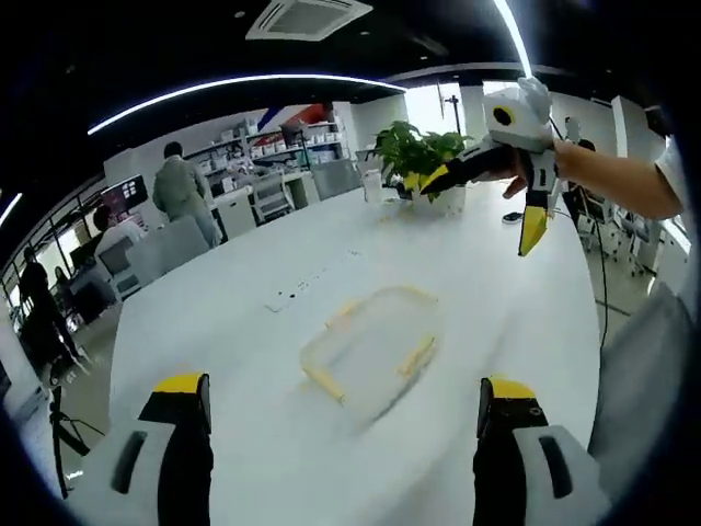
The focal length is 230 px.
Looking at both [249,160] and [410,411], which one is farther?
[249,160]

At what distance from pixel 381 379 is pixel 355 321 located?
0.13m

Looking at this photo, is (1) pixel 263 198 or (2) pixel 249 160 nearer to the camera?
(1) pixel 263 198

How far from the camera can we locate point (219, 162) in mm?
4587

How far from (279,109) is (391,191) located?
19.675 feet

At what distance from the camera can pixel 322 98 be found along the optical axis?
5428 millimetres

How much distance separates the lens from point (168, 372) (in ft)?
1.05

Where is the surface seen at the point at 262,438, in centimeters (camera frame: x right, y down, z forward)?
(-10.5, 20.9, 22.0)

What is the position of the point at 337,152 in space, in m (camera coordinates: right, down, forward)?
(-0.240, -3.441, 6.113)

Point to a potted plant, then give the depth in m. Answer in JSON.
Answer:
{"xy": [415, 153], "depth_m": 0.619}

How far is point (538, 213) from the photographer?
148 millimetres

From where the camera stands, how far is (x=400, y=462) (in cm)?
17.8

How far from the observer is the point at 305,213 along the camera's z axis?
3.507 ft

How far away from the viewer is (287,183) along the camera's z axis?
3.21 meters

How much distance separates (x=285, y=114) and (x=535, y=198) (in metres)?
6.96

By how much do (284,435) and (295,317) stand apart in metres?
0.23

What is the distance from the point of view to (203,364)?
0.34 m

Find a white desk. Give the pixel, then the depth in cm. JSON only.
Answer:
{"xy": [274, 438], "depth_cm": 22.0}

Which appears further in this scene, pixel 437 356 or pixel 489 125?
pixel 437 356

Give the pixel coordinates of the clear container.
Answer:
(374, 349)
